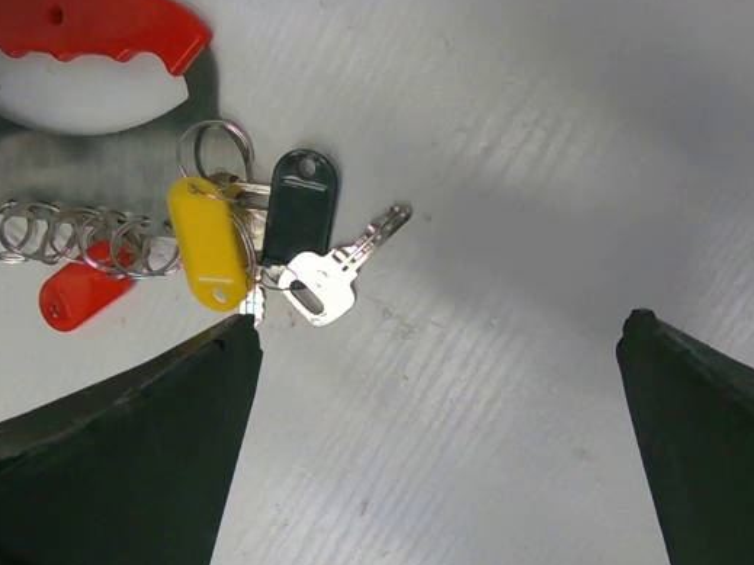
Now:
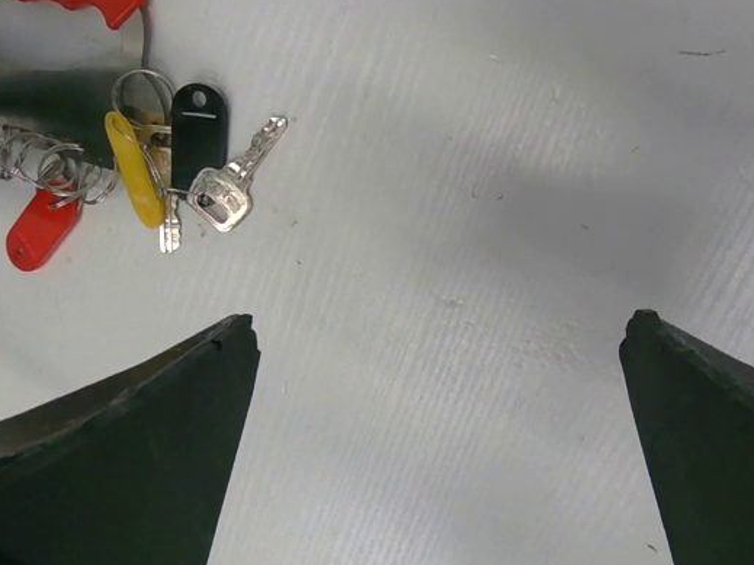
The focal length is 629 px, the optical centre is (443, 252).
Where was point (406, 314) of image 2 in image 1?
[524, 450]
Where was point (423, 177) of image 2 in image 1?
[571, 305]
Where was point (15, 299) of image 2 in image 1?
[50, 356]
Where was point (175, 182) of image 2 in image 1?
[265, 259]
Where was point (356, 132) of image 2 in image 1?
[497, 241]
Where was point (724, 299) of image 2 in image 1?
out of view
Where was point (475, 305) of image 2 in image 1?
[610, 455]
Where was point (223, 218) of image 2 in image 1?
[317, 310]
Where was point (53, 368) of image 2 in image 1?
hidden
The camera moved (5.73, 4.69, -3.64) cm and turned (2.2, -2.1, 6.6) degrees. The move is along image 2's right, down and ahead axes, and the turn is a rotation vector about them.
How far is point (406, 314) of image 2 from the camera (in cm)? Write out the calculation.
Match in image 1: (524, 450)
Lens distortion: small
Corrected for the turn = (524, 450) rotated by (-2.2, 2.1, -6.6) degrees = (573, 466)
Shift in x = 573 - 406 = 167 px
Pixels from centre = 573 - 443 = 130 px
Depth = (focal length × move right - pixels from centre × move ahead) / shift = (629 × 5.73 - 130 × (-3.64)) / 167 = (3604.17 - (-473.2)) / 167 = 4077.37 / 167 = 24.4 cm
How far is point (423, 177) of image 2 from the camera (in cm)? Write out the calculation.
Match in image 1: (571, 305)
Lens distortion: small
Corrected for the turn = (571, 305) rotated by (-2.2, 2.1, -6.6) degrees = (602, 313)
Shift in x = 602 - 423 = 179 px
Pixels from centre = 602 - 443 = 159 px
Depth = (focal length × move right - pixels from centre × move ahead) / shift = (629 × 5.73 - 159 × (-3.64)) / 179 = (3604.17 - (-578.76)) / 179 = 4182.93 / 179 = 23.4 cm
